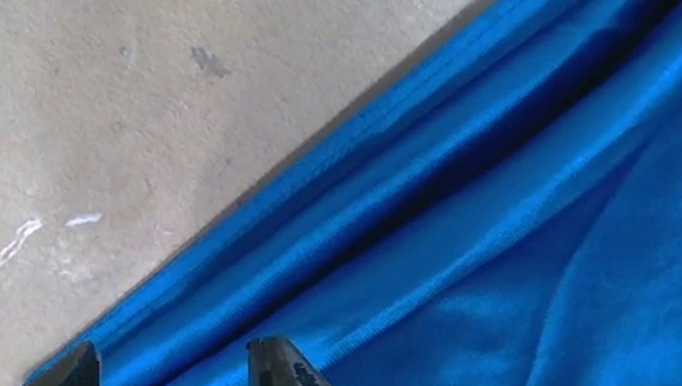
Could you check if the surface at column 648, row 86 is closer to the camera than 0.4 m? (yes/no) yes
How far away from the viewer does the surface at column 555, row 38 sit in m? approx. 0.192 m
Which is nearer to the camera, would you say: the surface at column 499, row 121 or the surface at column 100, row 30? the surface at column 100, row 30
At what distance from the camera does the surface at column 661, row 68 appear in m? approx. 0.190 m
Length of the straight line joining the surface at column 265, row 128 and the surface at column 555, row 38 in m? approx. 0.076 m
depth from camera for the surface at column 265, row 128
Answer in m. approx. 0.187 m
Find the distance between the surface at column 270, row 196 and the camera. Answer in m. approx. 0.191 m
Estimate the true distance between the surface at column 270, row 196 and the surface at column 100, row 30. Answer in m. approx. 0.061 m
